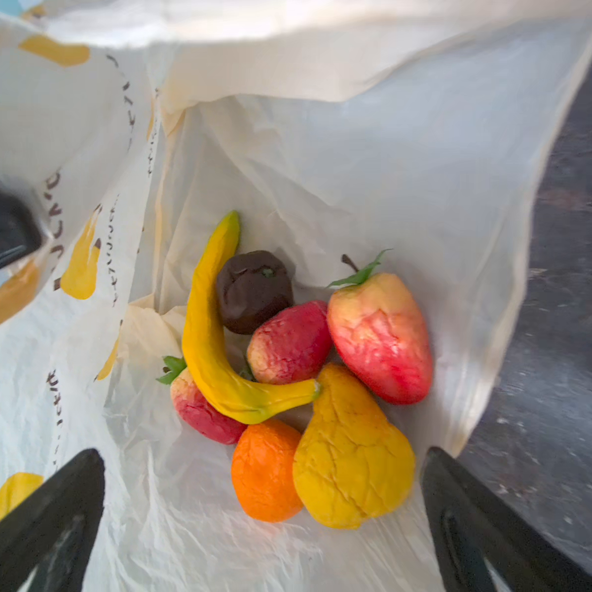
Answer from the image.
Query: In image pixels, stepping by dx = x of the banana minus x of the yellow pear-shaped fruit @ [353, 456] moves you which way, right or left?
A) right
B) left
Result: B
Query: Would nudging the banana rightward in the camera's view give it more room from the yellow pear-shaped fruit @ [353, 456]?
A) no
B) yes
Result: A
